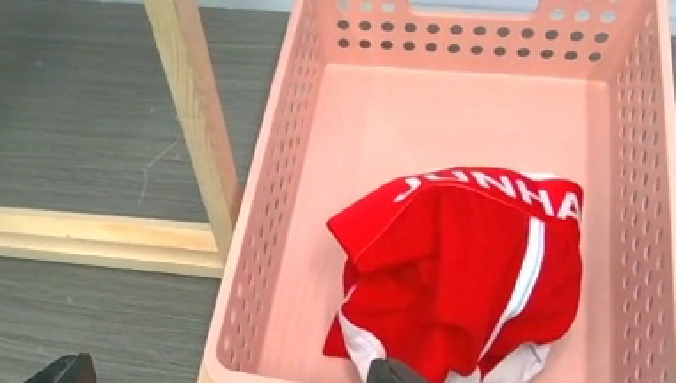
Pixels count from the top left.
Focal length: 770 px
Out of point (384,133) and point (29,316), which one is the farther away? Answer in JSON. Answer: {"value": "point (384,133)"}
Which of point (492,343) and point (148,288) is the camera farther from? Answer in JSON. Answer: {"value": "point (148,288)"}
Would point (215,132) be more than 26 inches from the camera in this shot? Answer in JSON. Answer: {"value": false}
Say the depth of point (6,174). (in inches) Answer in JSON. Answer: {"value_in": 20}
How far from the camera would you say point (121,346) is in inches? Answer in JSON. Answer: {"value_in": 17}
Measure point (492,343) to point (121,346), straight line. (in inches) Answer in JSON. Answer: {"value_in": 8}
